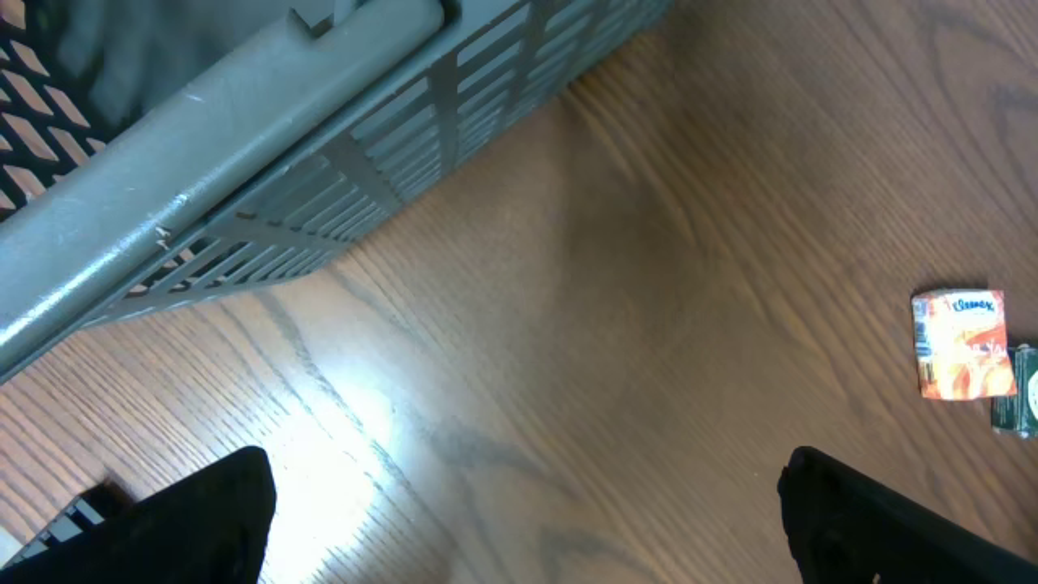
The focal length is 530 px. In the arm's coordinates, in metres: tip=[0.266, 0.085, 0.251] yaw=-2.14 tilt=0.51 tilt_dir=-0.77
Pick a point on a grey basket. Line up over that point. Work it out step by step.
Grey basket: at (330, 119)
Spot straight below the gripper: (477, 360)
Offset right in the image ≈ -0.042 m
Offset up in the image ≈ 0.075 m
Image right, in the arm's axes = (cos(yaw), sin(yaw)) = (cos(-2.14), sin(-2.14)) = (-0.539, -0.842)
Image up, in the arm's axes = (-sin(yaw), cos(yaw)) = (0.842, -0.539)
Move = offset right · image right + offset up · image up = -0.042 · (-0.539, -0.842) + 0.075 · (0.842, -0.539) = (0.086, -0.005) m
New position = tip + move = (0.266, 0.085) + (0.086, -0.005) = (0.352, 0.080) m
Length of the move = √(0.086² + (-0.005)²) = 0.086 m
Lined up already (within 0.02 m)? 0.086 ≥ 0.02, so no
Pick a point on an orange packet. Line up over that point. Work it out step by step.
Orange packet: at (960, 315)
Spot straight below the gripper: (477, 360)
Offset right in the image ≈ 0.327 m
Offset up in the image ≈ 0.033 m
Image right, in the arm's axes = (cos(yaw), sin(yaw)) = (cos(-2.14), sin(-2.14)) = (-0.539, -0.842)
Image up, in the arm's axes = (-sin(yaw), cos(yaw)) = (0.842, -0.539)
Move = offset right · image right + offset up · image up = 0.327 · (-0.539, -0.842) + 0.033 · (0.842, -0.539) = (-0.148, -0.293) m
New position = tip + move = (0.266, 0.085) + (-0.148, -0.293) = (0.118, -0.208) m
Length of the move = √((-0.148)² + (-0.293)²) = 0.328 m
Lined up already (within 0.02 m)? 0.328 ≥ 0.02, so no
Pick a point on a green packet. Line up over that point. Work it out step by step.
Green packet: at (1014, 407)
Spot straight below the gripper: (477, 360)
Offset right in the image ≈ 0.379 m
Offset up in the image ≈ -0.032 m
Image right, in the arm's axes = (cos(yaw), sin(yaw)) = (cos(-2.14), sin(-2.14)) = (-0.539, -0.842)
Image up, in the arm's axes = (-sin(yaw), cos(yaw)) = (0.842, -0.539)
Move = offset right · image right + offset up · image up = 0.379 · (-0.539, -0.842) + (-0.032) · (0.842, -0.539) = (-0.231, -0.302) m
New position = tip + move = (0.266, 0.085) + (-0.231, -0.302) = (0.035, -0.217) m
Length of the move = √((-0.231)² + (-0.302)²) = 0.380 m
Lined up already (within 0.02 m)? 0.380 ≥ 0.02, so no
